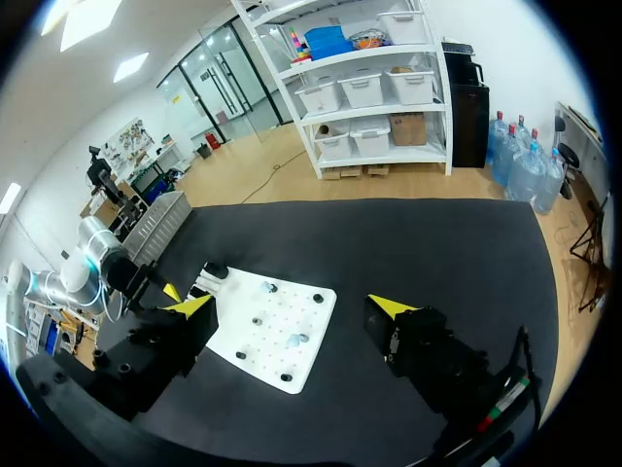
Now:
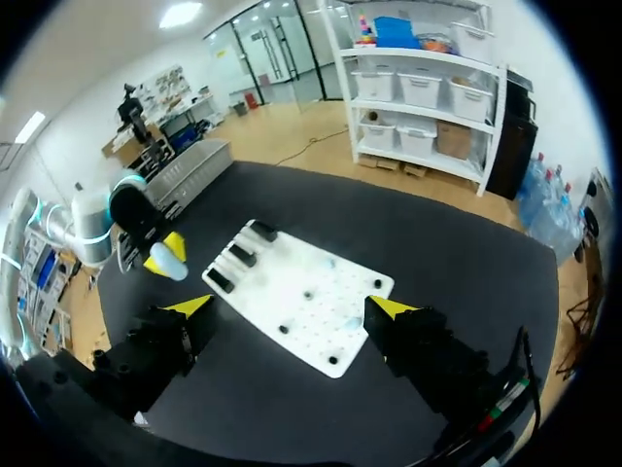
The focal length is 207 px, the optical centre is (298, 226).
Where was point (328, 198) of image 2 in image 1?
[270, 226]
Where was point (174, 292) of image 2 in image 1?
hidden
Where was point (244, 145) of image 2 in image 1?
[212, 187]
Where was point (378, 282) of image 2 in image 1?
[318, 297]
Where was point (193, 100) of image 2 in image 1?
[158, 151]
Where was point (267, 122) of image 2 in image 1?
[232, 158]
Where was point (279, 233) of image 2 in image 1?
[230, 270]
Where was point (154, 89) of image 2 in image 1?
[118, 146]
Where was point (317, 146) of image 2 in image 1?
[281, 172]
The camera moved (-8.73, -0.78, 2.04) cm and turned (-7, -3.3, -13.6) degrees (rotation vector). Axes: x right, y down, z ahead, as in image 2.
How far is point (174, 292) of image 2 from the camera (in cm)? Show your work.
Match in image 1: hidden, so can't triangulate
Depth by eye ≈ 35.7 cm
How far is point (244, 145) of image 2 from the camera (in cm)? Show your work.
Match in image 1: (212, 187)
Lens distortion: too large to triangulate
Depth by eye ≈ 258.8 cm
